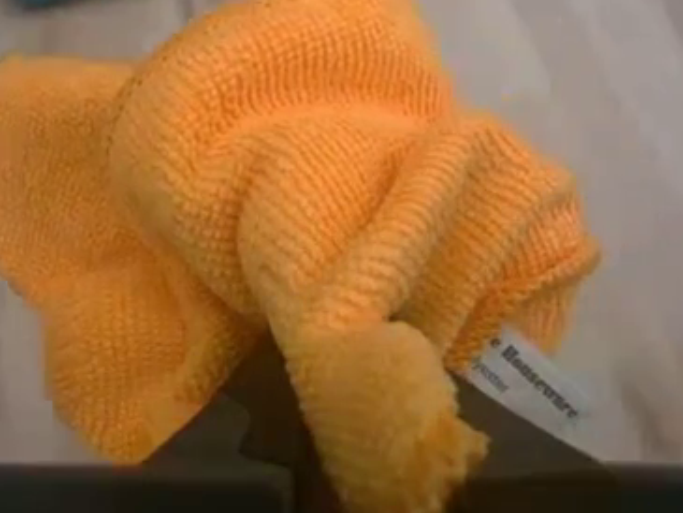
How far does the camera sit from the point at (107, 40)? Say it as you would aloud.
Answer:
twenty-five centimetres
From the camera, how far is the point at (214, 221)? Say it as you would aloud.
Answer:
ten centimetres
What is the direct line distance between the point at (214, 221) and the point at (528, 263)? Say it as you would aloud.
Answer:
six centimetres
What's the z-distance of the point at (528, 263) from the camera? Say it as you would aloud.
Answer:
twelve centimetres
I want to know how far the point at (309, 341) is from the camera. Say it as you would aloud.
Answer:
eight centimetres
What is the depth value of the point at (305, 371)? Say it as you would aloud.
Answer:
eight centimetres
